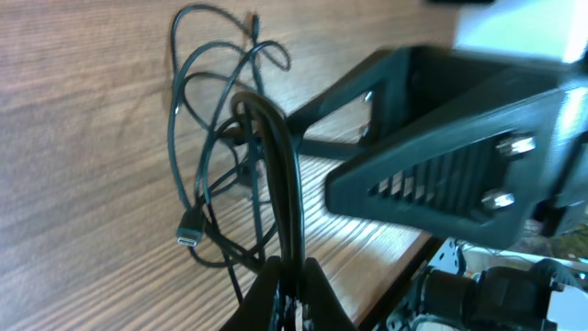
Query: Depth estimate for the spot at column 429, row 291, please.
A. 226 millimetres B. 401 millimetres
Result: B
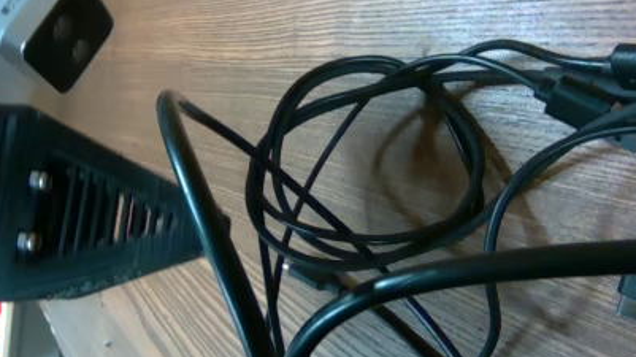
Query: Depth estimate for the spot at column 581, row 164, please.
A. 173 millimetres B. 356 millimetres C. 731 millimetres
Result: A
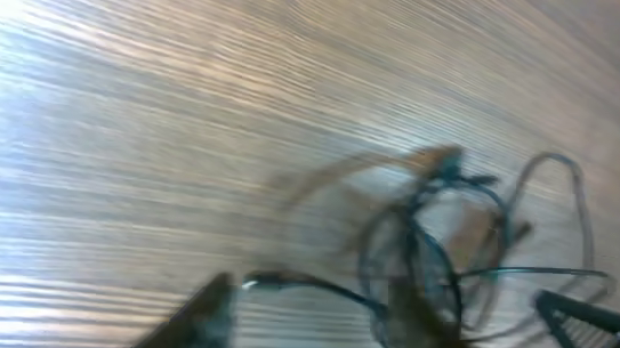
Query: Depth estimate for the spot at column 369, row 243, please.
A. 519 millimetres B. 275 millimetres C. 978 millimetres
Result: B
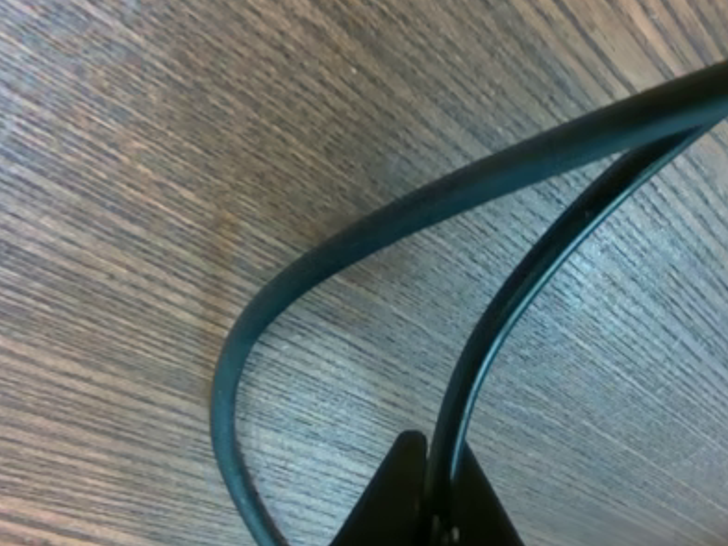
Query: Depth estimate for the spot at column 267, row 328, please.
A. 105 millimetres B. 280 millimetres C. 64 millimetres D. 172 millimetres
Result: A
